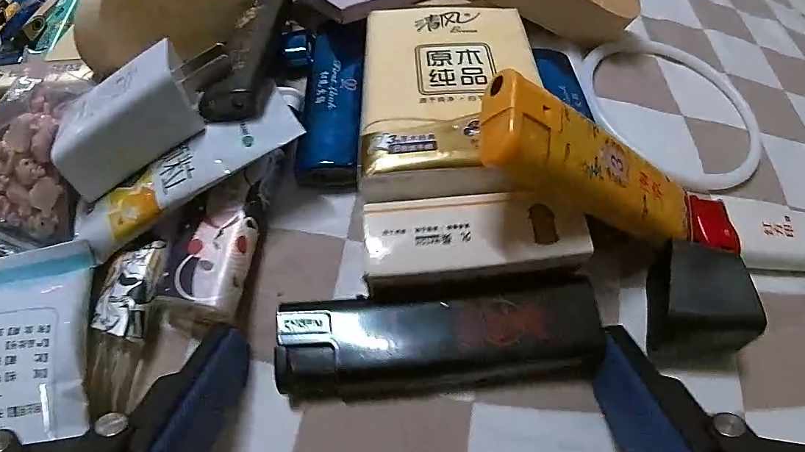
If the camera pans right, does the yellow tube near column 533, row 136 leave the frame later or earlier than whatever is at the centre right now? Format: JSON
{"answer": "later"}
Where should a robot be, right or left of the yellow tube, to push it away from the side edge of the picture it's nearest? Format: JSON
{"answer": "right"}
